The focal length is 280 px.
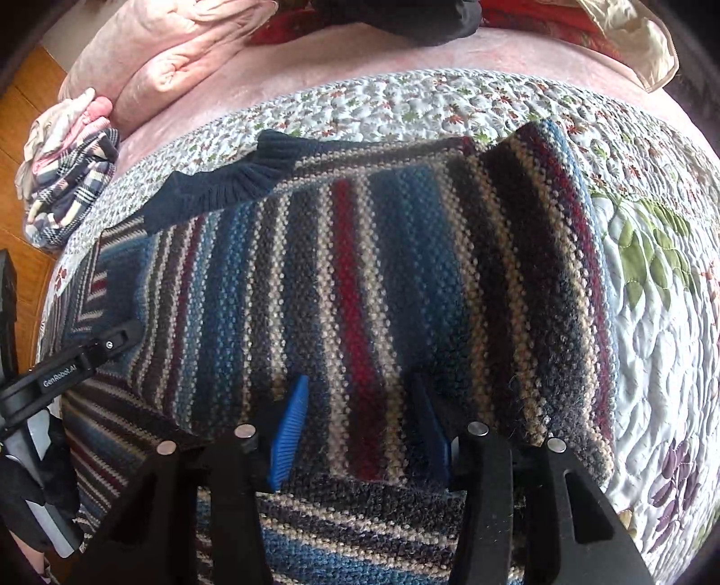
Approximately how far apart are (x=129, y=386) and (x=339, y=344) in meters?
0.17

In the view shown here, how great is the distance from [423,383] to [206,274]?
5.30 inches

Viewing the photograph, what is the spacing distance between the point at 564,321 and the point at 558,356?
12 mm

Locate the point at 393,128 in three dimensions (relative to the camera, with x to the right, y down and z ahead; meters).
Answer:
(0.024, -0.132, 0.173)

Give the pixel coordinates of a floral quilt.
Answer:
[652,341]

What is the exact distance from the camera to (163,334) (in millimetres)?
147

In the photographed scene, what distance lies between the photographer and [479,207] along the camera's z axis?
4.22 inches

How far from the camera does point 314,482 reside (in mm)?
105

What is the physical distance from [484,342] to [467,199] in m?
0.06

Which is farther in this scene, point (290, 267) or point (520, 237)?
point (290, 267)

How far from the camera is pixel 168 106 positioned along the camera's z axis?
40.3cm

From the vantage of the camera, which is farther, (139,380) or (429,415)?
(139,380)

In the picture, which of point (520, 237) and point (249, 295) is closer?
point (520, 237)

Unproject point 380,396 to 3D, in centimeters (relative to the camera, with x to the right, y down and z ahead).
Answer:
(0.8, 3.5, 10.6)

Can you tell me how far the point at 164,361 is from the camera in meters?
0.14

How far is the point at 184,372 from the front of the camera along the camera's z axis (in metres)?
0.13

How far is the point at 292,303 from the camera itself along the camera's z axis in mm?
126

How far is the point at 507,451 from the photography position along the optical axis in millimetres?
63
